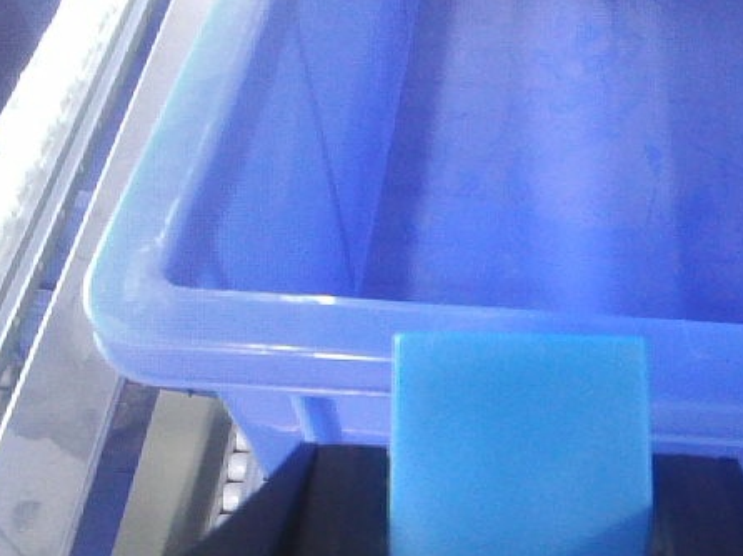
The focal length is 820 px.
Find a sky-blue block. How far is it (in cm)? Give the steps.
Position in the image: (520, 463)
Opposite edges: (390, 470), (650, 470)
Span in pixels = 650 − 390 = 260 px
Physical span ≈ 3.3 cm
Distance from the camera = focal length × physical span ÷ span in pixels = 820 × 3.3 ÷ 260 = 10.4 cm
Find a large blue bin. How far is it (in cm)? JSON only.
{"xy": [680, 372], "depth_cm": 17.6}
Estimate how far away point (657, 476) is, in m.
0.109
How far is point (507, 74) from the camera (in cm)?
49.1
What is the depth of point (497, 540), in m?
0.103
